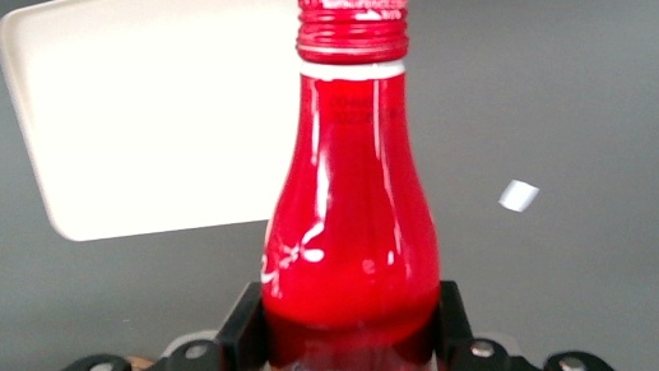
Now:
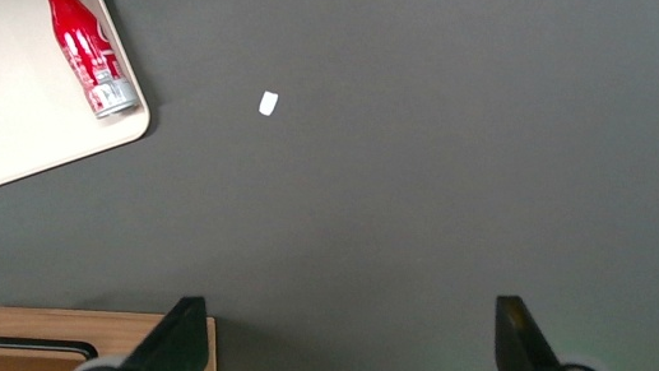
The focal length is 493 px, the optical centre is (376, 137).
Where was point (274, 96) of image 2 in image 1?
[532, 188]
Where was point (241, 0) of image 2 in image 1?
[521, 59]
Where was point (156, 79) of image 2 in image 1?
hidden
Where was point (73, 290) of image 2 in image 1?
hidden
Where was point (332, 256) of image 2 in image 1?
out of view
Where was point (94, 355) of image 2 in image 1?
out of view
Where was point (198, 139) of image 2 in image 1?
hidden
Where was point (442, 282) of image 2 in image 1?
out of view
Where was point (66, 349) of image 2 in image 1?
out of view
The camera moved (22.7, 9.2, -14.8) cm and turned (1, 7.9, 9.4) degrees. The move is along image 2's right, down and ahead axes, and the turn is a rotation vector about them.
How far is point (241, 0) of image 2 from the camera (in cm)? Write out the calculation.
In image 1: (521, 59)
Lens distortion: small
Corrected for the turn = (521, 59) rotated by (-1, -7.9, -9.4) degrees = (436, 53)
Shift in x = 436 - 241 = 195 px
Pixels from centre = 436 - 376 = 60 px
Depth = (focal length * move right - pixels from centre * move ahead) / shift = (493 * 22.7 - 60 * (-14.8)) / 195 = (11191.1 - (-888)) / 195 = 12079.1 / 195 = 61.9 cm
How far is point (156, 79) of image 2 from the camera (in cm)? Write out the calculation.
In image 1: hidden, so can't triangulate
Depth ~ 63.5 cm
